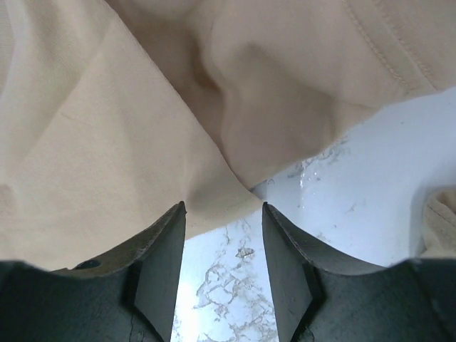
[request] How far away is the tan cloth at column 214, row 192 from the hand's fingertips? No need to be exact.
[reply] 2 centimetres
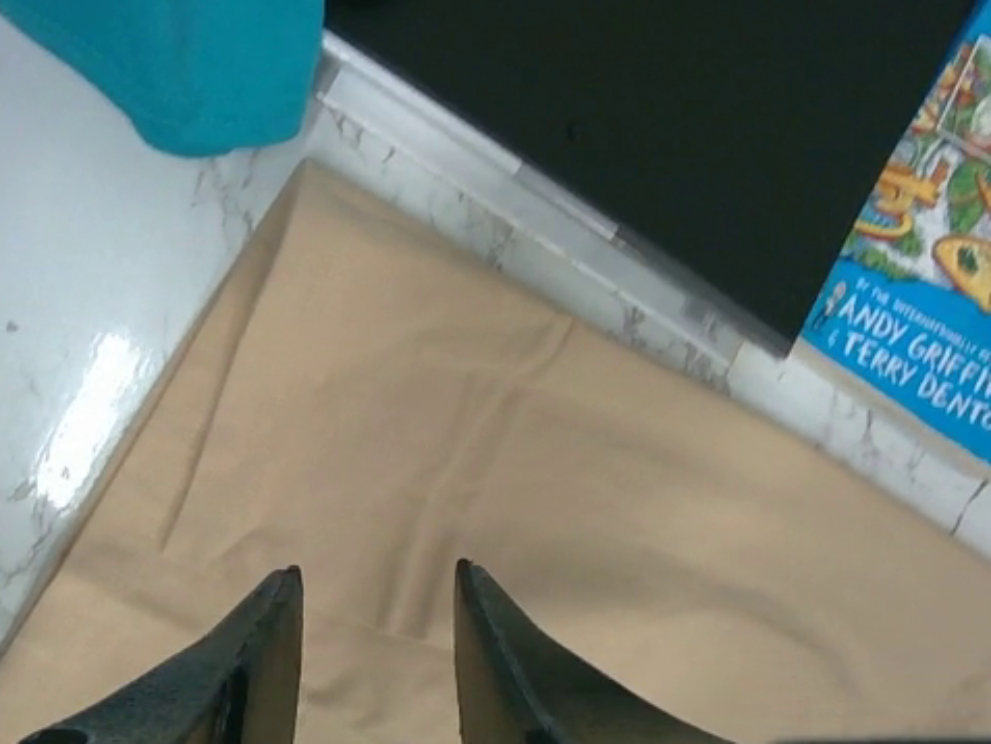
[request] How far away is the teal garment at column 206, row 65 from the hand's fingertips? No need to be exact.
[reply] 19 centimetres
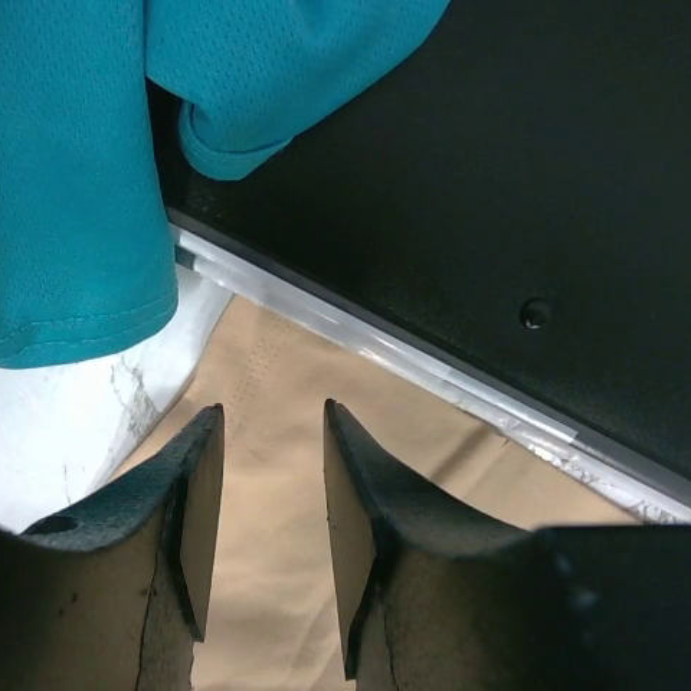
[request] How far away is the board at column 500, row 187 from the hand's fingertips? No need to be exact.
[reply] 8 centimetres
